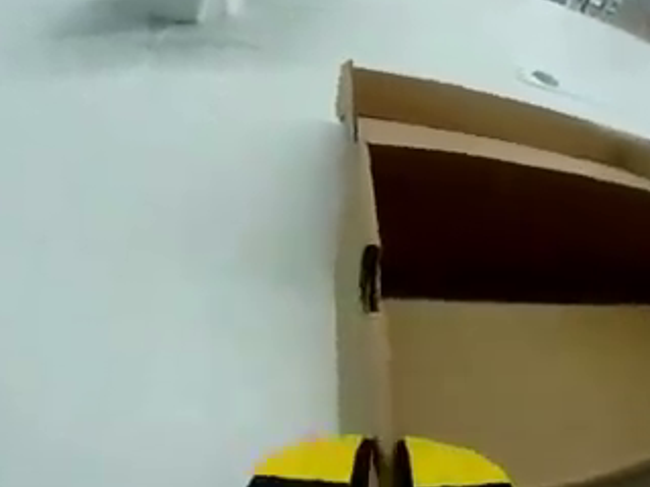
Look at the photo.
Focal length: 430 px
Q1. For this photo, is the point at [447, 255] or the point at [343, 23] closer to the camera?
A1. the point at [447, 255]

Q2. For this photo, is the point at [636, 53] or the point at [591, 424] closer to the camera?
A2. the point at [591, 424]

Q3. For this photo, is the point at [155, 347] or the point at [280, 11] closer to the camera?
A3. the point at [155, 347]

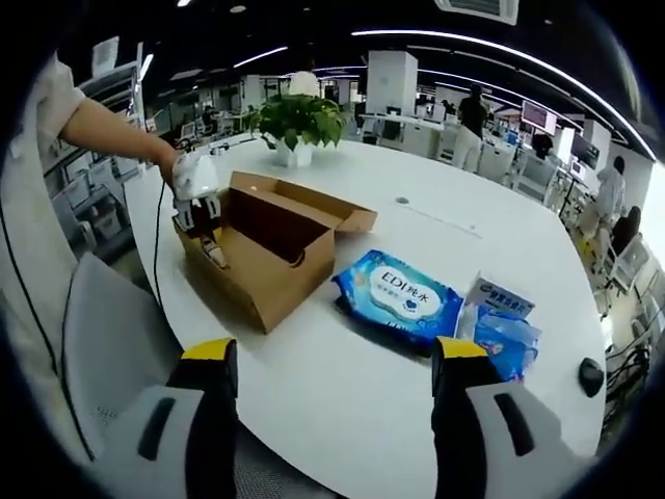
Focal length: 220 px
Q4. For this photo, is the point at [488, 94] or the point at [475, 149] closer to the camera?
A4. the point at [475, 149]

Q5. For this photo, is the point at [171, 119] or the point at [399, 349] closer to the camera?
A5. the point at [399, 349]

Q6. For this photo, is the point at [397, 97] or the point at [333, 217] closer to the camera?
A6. the point at [333, 217]

